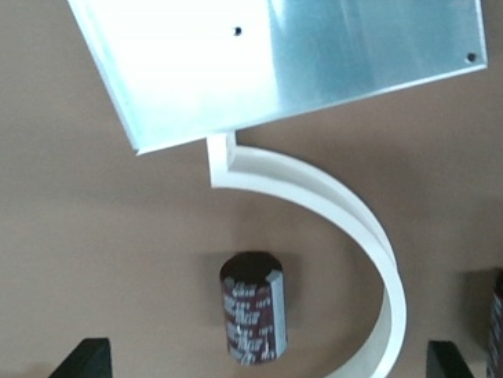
The brown cylindrical capacitor seen at (252, 272) is roughly 27 millimetres across.
The true length of the brown cylindrical capacitor seen at (252, 272), not its pixel size, is 54 millimetres.
The photo places the brown cylindrical capacitor seen at (252, 272) at a depth of 248 millimetres.
